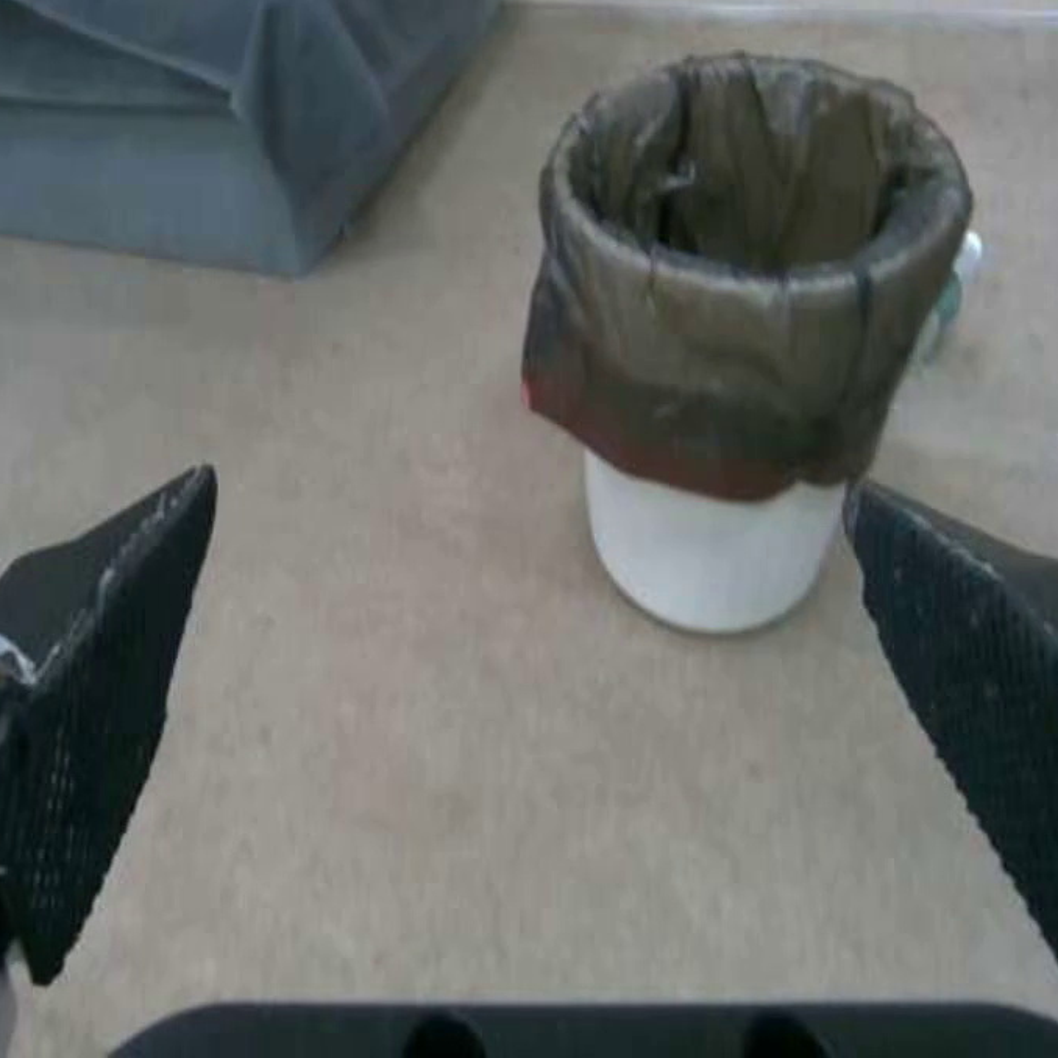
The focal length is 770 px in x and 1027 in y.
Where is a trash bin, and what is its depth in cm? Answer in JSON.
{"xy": [759, 217], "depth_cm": 60.8}
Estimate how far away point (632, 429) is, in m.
0.49
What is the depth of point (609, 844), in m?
0.51
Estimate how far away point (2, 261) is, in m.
1.12
